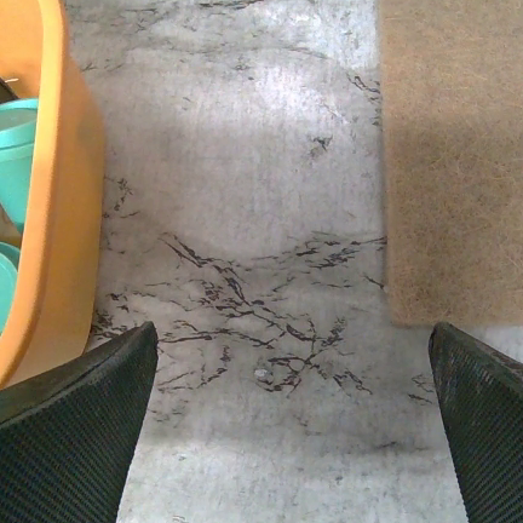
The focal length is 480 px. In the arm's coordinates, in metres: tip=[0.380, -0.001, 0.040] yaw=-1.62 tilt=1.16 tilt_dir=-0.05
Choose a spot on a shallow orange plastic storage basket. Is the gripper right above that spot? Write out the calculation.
Shallow orange plastic storage basket: pixel (11, 32)
Going straight down, the gripper lands at: (285, 352)
Offset right in the image ≈ -0.101 m
Offset up in the image ≈ 0.113 m
Image right, in the arm's axes = (cos(yaw), sin(yaw)) = (cos(-1.62), sin(-1.62)) = (-0.049, -0.999)
Image up, in the arm's axes = (-sin(yaw), cos(yaw)) = (0.999, -0.049)
Move = offset right × image right + offset up × image up = -0.101 × (-0.049, -0.999) + 0.113 × (0.999, -0.049) = (0.118, 0.095) m
Goal = tip + move = (0.380, -0.001) + (0.118, 0.095) = (0.498, 0.094) m
Length of the move = √(0.118² + 0.095²) = 0.151 m
Lined up (within 0.02 m)? 0.151 ≥ 0.02, so no
